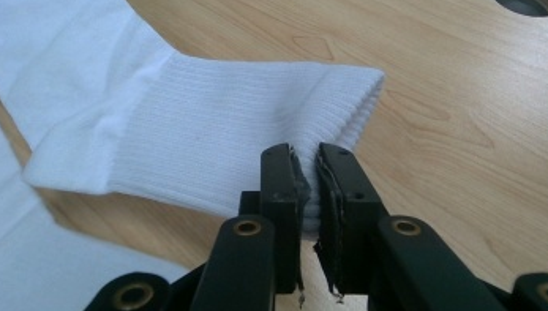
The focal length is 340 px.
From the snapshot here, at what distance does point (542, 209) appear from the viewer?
0.160 meters

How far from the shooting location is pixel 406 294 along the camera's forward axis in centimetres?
5.8

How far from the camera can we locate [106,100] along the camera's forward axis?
164 millimetres

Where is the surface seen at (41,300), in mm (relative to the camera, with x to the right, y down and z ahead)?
(-100, 63, 148)

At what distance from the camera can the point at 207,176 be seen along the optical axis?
11.9 centimetres

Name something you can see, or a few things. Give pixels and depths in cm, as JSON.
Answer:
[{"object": "ribbed cuff", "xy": [288, 133], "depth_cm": 11.3}]

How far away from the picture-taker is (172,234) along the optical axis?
16.0 cm

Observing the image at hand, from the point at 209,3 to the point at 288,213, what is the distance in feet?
0.685

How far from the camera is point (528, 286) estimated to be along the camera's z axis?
56 mm

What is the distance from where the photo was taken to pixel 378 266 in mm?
71

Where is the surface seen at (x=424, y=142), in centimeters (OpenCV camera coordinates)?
(7.9, -0.7, 18.0)

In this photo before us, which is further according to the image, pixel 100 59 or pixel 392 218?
pixel 100 59

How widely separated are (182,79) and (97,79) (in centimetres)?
4.6

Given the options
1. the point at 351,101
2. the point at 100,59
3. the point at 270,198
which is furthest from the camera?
the point at 100,59

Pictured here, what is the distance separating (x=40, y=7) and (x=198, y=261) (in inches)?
6.49

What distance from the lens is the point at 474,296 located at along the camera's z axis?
0.052 metres

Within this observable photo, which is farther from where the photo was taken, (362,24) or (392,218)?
(362,24)

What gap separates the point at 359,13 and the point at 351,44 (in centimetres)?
3.1
